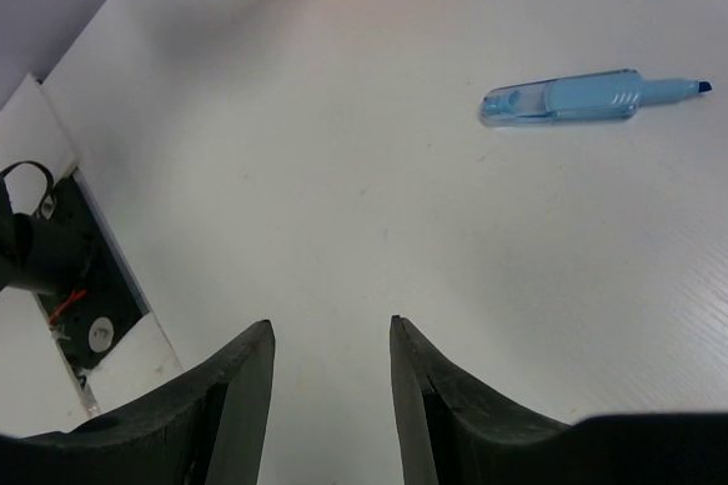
### Looking at the image, how far left or right of the fingertips is the light blue marker? Roughly is fine. Reply in plain English.
The arm's lateral step to align the jaws with the light blue marker is 15cm right.

### After going 20cm forward, am I still short of the light blue marker? Answer yes or no.
no

